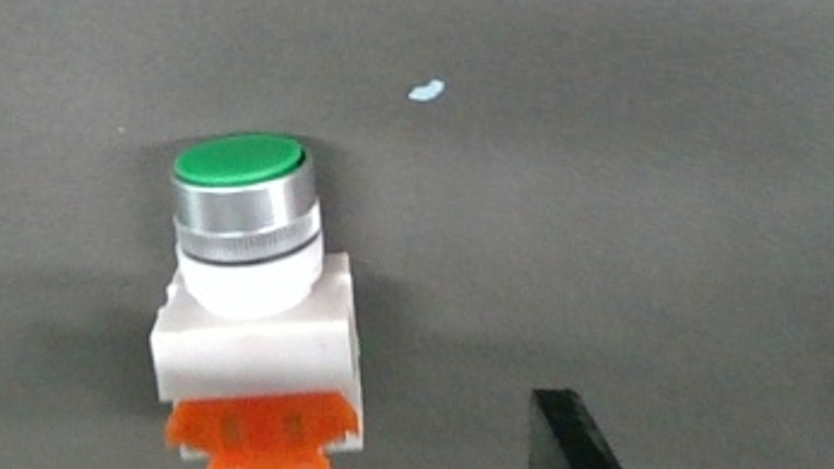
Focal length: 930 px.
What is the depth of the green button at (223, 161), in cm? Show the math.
True size ≈ 2.4 cm
Edge pixels: (176, 161), (304, 161)
Size in the image = 304 - 176 = 128 px
Depth = focal length × true size / size in the image = 930 × 2.4 / 128 = 17.4 cm
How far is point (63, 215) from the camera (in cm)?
19.5
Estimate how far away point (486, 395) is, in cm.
20.4
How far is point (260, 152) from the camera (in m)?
0.18
